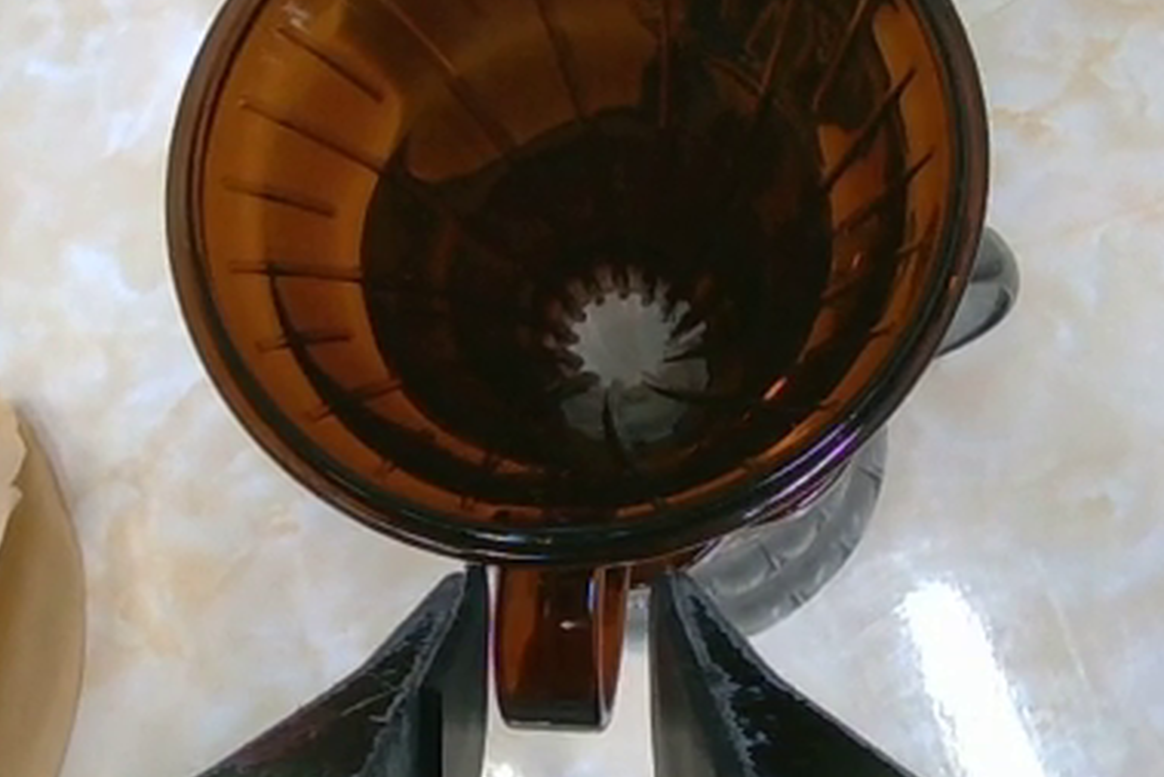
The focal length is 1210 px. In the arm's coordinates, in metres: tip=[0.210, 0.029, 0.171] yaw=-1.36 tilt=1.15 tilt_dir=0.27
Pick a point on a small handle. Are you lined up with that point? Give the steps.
Small handle: at (554, 655)
Going straight down, the gripper lands at: (568, 597)
Offset right in the picture: about -0.001 m
Offset up in the picture: about -0.008 m
Picture right, in the arm's axes = (cos(yaw), sin(yaw)) = (cos(-1.36), sin(-1.36)) = (0.209, -0.978)
Picture up, in the arm's axes = (-sin(yaw), cos(yaw)) = (0.978, 0.209)
Move = offset right * picture right + offset up * picture up = -0.001 * (0.209, -0.978) + (-0.008) * (0.978, 0.209) = (-0.008, -0.001) m
Goal = tip + move = (0.210, 0.029) + (-0.008, -0.001) = (0.202, 0.028) m
Length of the move = sqrt((-0.008)^2 + (-0.001)^2) = 0.008 m
Lined up (within 0.02 m)? 0.008 < 0.02, so yes
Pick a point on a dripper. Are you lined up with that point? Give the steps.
Dripper: at (575, 182)
Going straight down, the gripper lands at: (568, 597)
Offset right in the picture: about -0.004 m
Offset up in the picture: about 0.073 m
Picture right, in the arm's axes = (cos(yaw), sin(yaw)) = (cos(-1.36), sin(-1.36)) = (0.209, -0.978)
Picture up, in the arm's axes = (-sin(yaw), cos(yaw)) = (0.978, 0.209)
Move = offset right * picture right + offset up * picture up = -0.004 * (0.209, -0.978) + 0.073 * (0.978, 0.209) = (0.071, 0.019) m
Goal = tip + move = (0.210, 0.029) + (0.071, 0.019) = (0.281, 0.048) m
Length of the move = sqrt(0.071^2 + 0.019^2) = 0.073 m
Lined up (within 0.02 m)? 0.073 >= 0.02, so no
